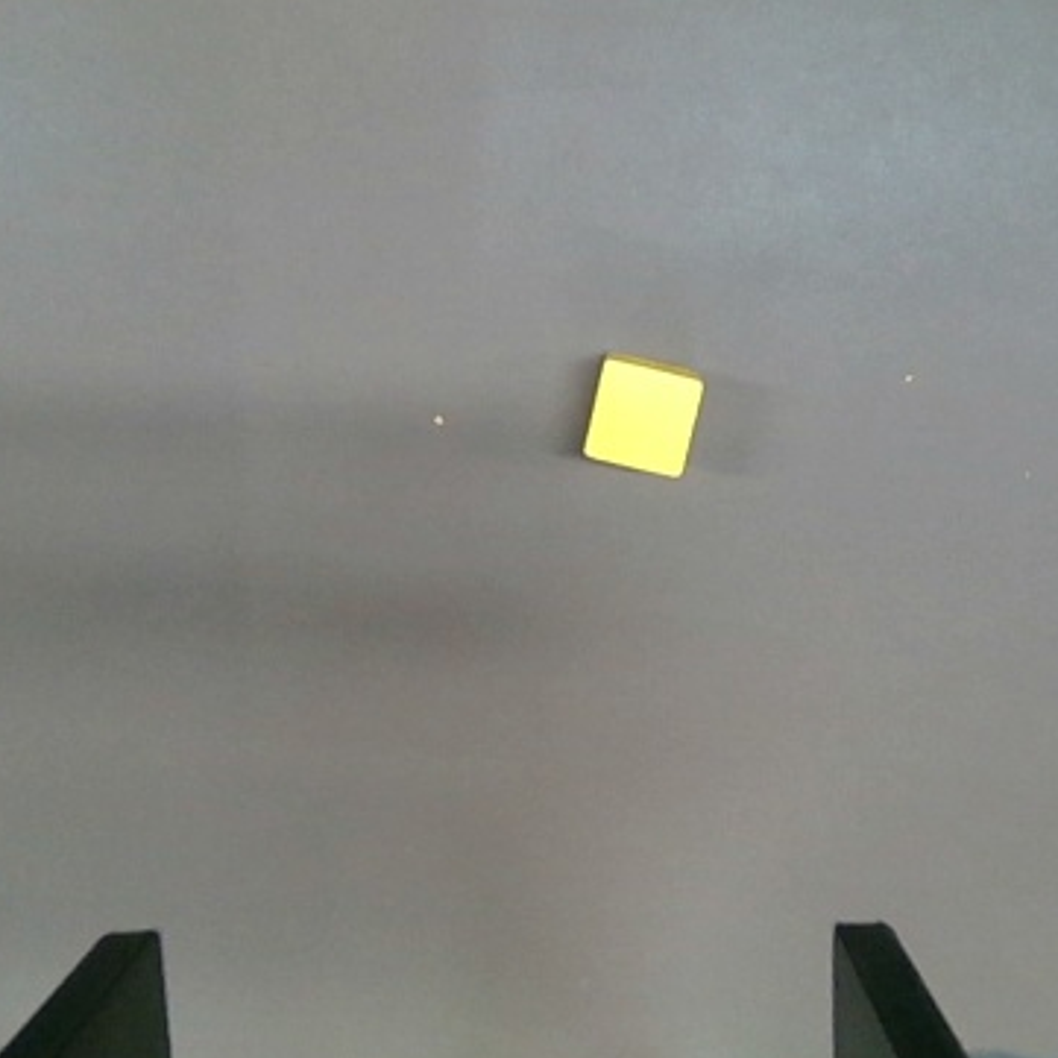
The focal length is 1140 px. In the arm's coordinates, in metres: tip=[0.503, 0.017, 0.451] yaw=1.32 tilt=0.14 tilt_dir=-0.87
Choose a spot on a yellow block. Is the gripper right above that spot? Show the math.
Yellow block: pixel (643, 420)
Going straight down, the gripper lands at: (614, 456)
Offset right in the picture ≈ 0.016 m
Offset up in the picture ≈ 0.026 m
Picture right, in the arm's axes = (cos(yaw), sin(yaw)) = (cos(1.32), sin(1.32)) = (0.248, 0.969)
Picture up, in the arm's axes = (-sin(yaw), cos(yaw)) = (-0.969, 0.248)
Move = offset right × picture right + offset up × picture up = 0.016 × (0.248, 0.969) + 0.026 × (-0.969, 0.248) = (-0.021, 0.022) m
Goal = tip + move = (0.503, 0.017) + (-0.021, 0.022) = (0.482, 0.039) m
Distance to move = √((-0.021)² + 0.022²) = 0.030 m
Lined up (within 0.02 m)? 0.030 ≥ 0.02, so no
